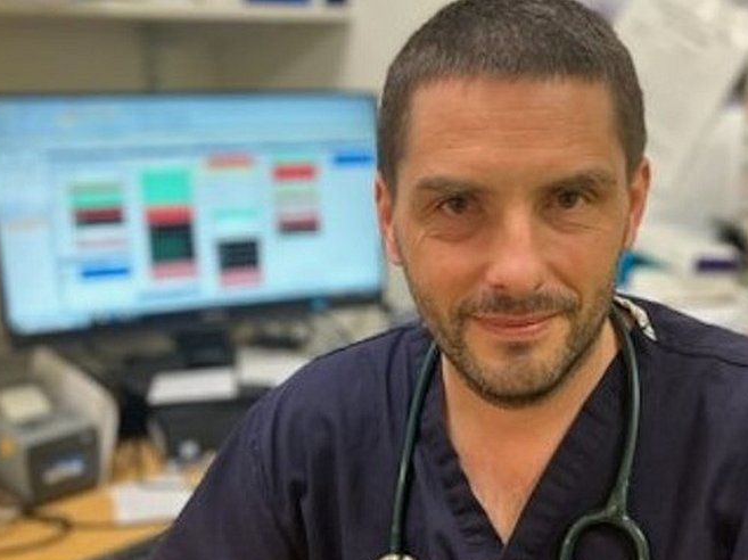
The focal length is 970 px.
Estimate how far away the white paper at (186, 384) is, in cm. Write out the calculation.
Edges: (148, 390), (238, 382)
Actual span ≈ 14.4 cm
Span in pixels = √((238 - 148)² + (390 - 382)²) = 90 px
Depth = focal length · actual span / span in pixels = 970 · 14.4 / 90 = 155.2 cm
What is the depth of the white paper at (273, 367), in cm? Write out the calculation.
Edges: (238, 355), (309, 361)
Actual span ≈ 12.4 cm
Span in pixels = √((309 - 238)² + (361 - 355)²) = 71 px
Depth = focal length · actual span / span in pixels = 970 · 12.4 / 71 = 169.4 cm
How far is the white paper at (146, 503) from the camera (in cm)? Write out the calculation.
Edges: (109, 497), (192, 491)
Actual span ≈ 11.6 cm
Span in pixels = √((192 - 109)² + (497 - 491)²) = 83 px
Depth = focal length · actual span / span in pixels = 970 · 11.6 / 83 = 135.6 cm
